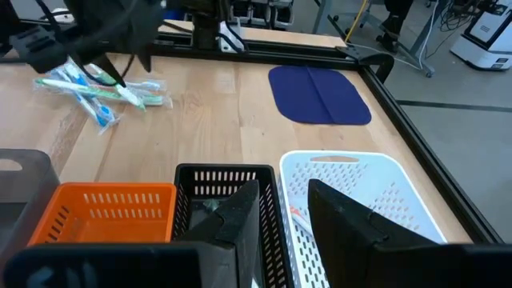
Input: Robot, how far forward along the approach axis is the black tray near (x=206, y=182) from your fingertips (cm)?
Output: 17.8 cm.
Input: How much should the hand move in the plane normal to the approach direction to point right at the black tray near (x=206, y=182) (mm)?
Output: Left 71 mm; down 95 mm.
